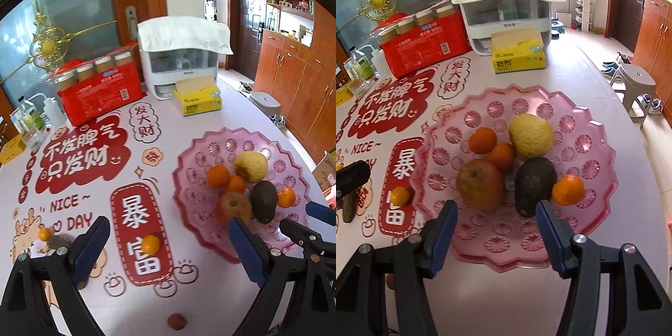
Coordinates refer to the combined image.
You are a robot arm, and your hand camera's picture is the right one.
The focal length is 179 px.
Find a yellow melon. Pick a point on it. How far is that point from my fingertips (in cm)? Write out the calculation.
Where the fingertips would meet: at (497, 206), depth ≈ 12.9 cm
Yellow melon: at (532, 135), depth ≈ 22.5 cm
Ahead = object depth − fingertip depth = 22.5 − 12.9 = 9.6 cm
Right of the fingertips ≈ 4.4 cm
Down from the fingertips ≈ -6.4 cm
Straight-line distance = √(ahead² + right² + down²) = √(9.6² + 4.4² + (-6.4)²) = 12.3 cm
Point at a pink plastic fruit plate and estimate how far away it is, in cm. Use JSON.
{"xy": [595, 143], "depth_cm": 22.5}
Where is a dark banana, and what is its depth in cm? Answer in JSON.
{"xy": [349, 206], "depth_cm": 27.2}
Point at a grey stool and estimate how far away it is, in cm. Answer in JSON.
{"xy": [636, 79], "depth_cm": 82.6}
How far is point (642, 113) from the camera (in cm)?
110.7
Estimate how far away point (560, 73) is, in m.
0.40
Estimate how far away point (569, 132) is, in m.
0.26
